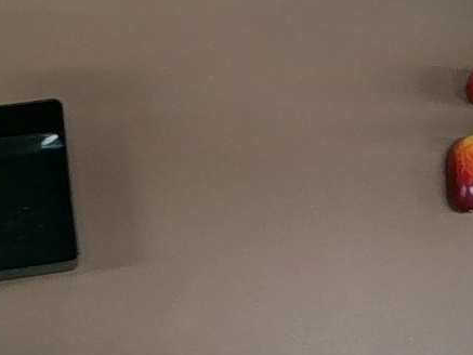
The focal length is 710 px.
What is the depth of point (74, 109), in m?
1.13
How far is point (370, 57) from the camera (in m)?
1.16
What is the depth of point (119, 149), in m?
1.11
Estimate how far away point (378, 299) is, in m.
1.03
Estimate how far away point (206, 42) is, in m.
1.17
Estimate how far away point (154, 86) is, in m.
1.15
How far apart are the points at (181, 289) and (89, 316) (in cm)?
13.9
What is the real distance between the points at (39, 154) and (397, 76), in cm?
58.9
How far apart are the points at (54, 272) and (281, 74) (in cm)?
47.4
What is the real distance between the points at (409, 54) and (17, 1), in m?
0.66
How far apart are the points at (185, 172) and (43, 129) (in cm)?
23.2
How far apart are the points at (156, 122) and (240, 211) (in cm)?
19.6
